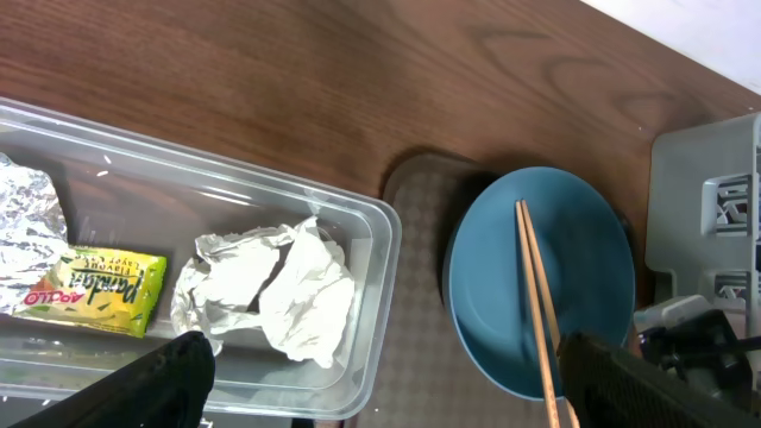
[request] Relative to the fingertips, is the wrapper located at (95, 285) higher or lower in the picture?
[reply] Higher
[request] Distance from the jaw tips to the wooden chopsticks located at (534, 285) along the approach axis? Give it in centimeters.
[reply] 23 cm
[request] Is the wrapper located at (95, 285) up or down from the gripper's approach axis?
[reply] Down
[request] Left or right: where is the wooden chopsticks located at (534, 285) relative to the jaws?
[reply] Right
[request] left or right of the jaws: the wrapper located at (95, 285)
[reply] Left
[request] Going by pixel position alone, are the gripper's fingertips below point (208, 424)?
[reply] No
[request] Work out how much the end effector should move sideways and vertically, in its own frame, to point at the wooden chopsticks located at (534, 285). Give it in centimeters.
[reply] Right 14 cm / down 15 cm
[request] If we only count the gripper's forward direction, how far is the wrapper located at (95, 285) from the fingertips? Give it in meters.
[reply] 0.14 m
